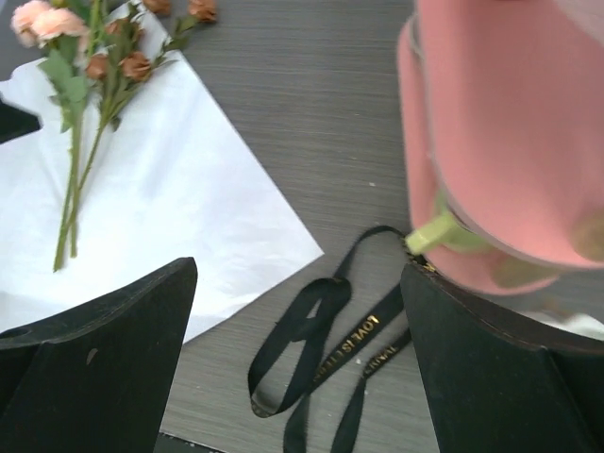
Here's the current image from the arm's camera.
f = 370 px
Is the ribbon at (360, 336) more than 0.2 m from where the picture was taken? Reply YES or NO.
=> YES
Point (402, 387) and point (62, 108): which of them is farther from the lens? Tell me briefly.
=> Point (62, 108) lies farther out.
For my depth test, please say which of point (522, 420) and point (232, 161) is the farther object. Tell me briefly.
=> It would be point (232, 161).
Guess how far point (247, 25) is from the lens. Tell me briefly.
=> It's about 0.56 m away.
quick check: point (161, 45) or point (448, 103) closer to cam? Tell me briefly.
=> Point (448, 103), I think.
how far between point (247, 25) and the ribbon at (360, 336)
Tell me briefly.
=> roughly 0.48 m
